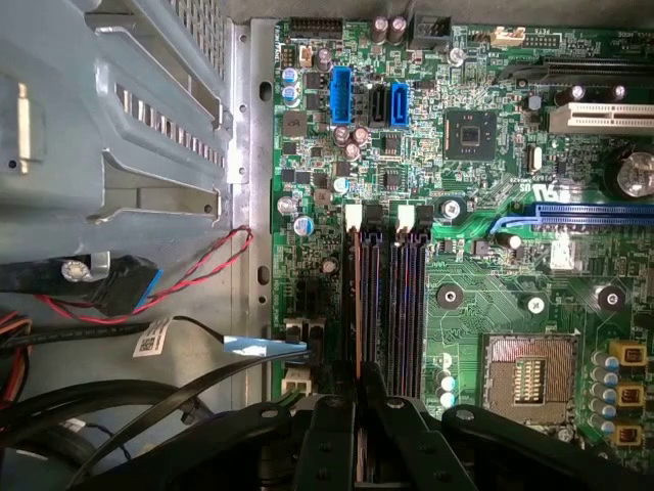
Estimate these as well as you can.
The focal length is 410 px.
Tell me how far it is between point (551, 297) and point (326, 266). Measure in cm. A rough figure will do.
About 10 cm
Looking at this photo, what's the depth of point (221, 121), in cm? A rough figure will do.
About 16 cm
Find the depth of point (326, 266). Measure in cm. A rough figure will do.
About 18 cm
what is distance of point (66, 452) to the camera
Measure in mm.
About 158 mm
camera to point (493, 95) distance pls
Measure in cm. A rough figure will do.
About 18 cm
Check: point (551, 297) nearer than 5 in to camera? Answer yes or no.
No
